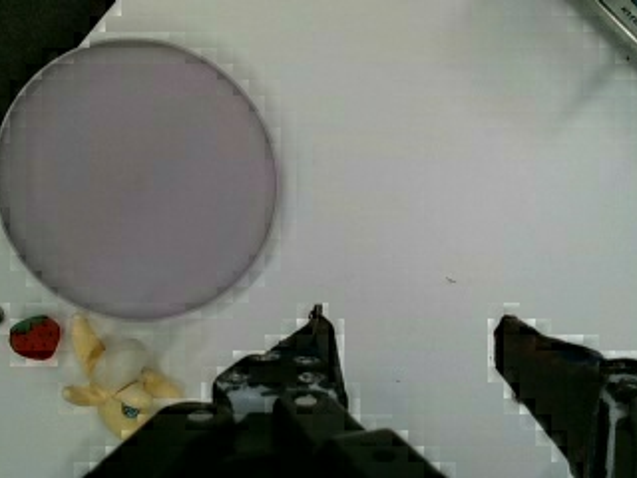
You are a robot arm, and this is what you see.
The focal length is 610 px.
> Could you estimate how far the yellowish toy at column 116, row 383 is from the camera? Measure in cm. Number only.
48
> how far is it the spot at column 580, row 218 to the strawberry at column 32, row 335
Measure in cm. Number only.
45
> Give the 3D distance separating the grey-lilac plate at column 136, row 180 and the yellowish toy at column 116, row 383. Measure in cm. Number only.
16
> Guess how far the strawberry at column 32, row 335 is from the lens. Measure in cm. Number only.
48
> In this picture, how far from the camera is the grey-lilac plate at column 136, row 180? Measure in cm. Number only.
48
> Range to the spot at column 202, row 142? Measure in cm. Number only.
48
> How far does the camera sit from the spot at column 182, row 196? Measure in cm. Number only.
48
